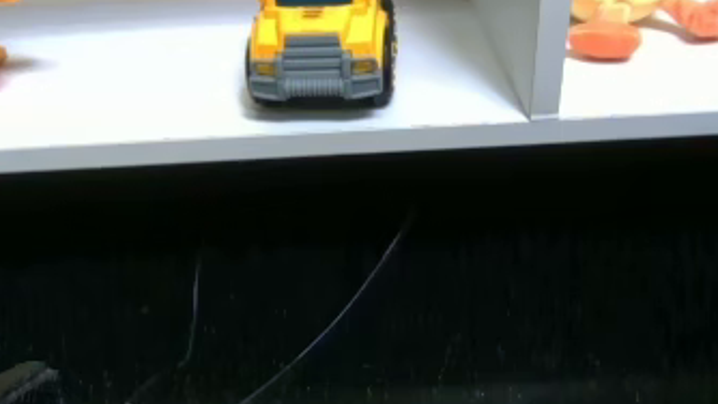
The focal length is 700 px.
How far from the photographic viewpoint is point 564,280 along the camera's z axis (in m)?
0.351

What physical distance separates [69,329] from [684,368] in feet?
0.931

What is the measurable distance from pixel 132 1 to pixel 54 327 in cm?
22.7

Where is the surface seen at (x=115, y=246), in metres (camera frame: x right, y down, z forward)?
(-0.138, 0.025, 0.395)

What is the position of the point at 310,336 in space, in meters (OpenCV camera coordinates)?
(-0.023, 0.063, 0.326)

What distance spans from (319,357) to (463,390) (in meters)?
0.066

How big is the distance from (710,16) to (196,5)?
11.64 inches

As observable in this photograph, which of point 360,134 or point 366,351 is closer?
point 360,134

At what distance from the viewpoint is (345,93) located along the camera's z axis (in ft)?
0.930

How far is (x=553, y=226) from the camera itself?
0.389 m

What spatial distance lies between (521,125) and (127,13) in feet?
0.888

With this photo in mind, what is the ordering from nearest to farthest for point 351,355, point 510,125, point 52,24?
point 510,125 < point 351,355 < point 52,24

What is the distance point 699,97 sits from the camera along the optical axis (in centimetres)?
29.7

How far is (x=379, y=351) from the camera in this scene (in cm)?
31.6

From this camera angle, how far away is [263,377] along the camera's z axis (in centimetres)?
30.7

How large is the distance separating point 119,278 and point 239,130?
0.127 meters

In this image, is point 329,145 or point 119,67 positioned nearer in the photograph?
point 329,145

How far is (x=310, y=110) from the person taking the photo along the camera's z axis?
309mm

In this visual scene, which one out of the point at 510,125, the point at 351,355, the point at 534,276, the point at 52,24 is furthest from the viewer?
the point at 52,24

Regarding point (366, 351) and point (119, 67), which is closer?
point (366, 351)

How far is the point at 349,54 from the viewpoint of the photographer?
0.278 meters

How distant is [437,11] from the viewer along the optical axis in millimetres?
410

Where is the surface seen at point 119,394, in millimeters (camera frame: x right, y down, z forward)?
(-104, 84, 302)
